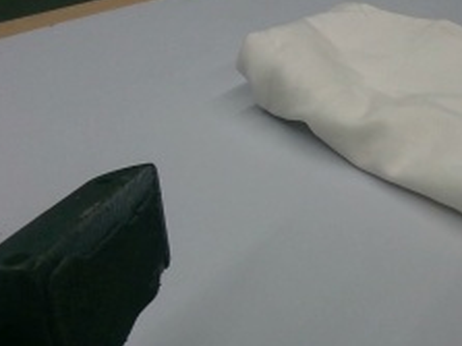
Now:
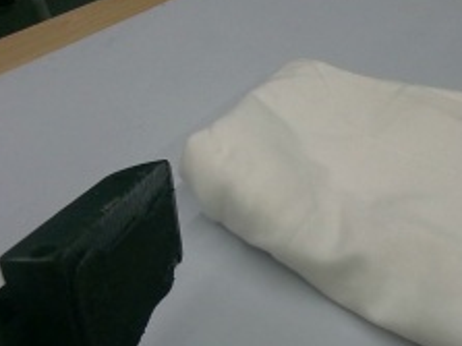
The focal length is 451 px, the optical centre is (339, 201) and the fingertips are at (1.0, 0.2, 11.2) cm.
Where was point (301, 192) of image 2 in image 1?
[337, 80]
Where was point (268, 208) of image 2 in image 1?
[307, 83]
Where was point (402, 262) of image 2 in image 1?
[420, 132]
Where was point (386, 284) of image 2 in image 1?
[404, 148]
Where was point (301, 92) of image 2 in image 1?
[346, 22]
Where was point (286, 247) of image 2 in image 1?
[319, 114]
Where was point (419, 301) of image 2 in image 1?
[431, 159]
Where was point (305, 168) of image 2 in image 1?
[342, 69]
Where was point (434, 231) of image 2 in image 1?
[450, 114]
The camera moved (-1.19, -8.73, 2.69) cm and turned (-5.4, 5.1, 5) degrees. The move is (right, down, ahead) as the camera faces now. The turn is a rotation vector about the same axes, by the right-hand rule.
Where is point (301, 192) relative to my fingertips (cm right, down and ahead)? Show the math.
Same point in image 1: (337, 80)
Lens distortion: small
Without the rotation = (337, 80) rotated by (5.4, -5.1, -5) degrees = (283, 35)
Parallax in y = 35 - 192 = -157 px
Pixels from centre = 35 - 201 = -166 px
Depth = (focal length * move down - pixels from centre * move ahead) / parallax = (451 * (-8.73) - (-166) * 2.69) / (-157) = (-3937.23 - (-446.54)) / (-157) = -3490.69 / (-157) = 22.2 cm
Right of the camera = (x - centre x) * depth / focal length = (301 - 339) * 22.2 / 451 = -1.9 cm
Down from the camera = (y - centre y) * depth / focal length = (192 - 201) * 22.2 / 451 = -0.4 cm
From the fingertips = (right, down, depth) - fingertips = (-1.9, -0.4, 22.2) - (1.0, 0.2, 11.2) = (-2.9, -0.6, 11.0) cm
Between the fingers? no
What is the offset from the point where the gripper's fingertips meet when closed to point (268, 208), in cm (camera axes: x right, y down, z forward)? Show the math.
Same point in image 1: (307, 83)
Lens distortion: small
Without the rotation = (307, 83) rotated by (5.4, -5.1, -5) degrees = (252, 40)
Parallax in y = 40 - 208 = -168 px
Pixels from centre = 40 - 201 = -161 px
Depth = (focal length * move down - pixels from centre * move ahead) / parallax = (451 * (-8.73) - (-161) * 2.69) / (-168) = (-3937.23 - (-433.09)) / (-168) = -3504.14 / (-168) = 20.9 cm
Right of the camera = (x - centre x) * depth / focal length = (268 - 339) * 20.9 / 451 = -3.3 cm
Down from the camera = (y - centre y) * depth / focal length = (208 - 201) * 20.9 / 451 = 0.3 cm
From the fingertips = (right, down, depth) - fingertips = (-3.3, 0.3, 20.9) - (1.0, 0.2, 11.2) = (-4.3, 0.1, 9.7) cm
Between the fingers? no
